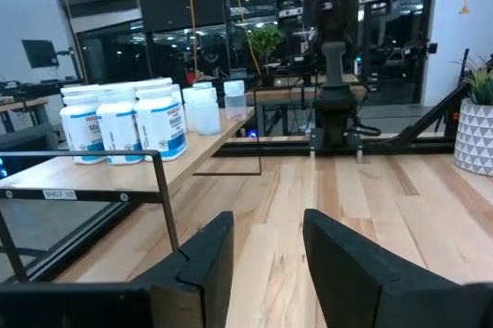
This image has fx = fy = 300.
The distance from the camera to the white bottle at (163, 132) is 31 centimeters.
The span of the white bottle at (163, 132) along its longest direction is 7 centimeters.
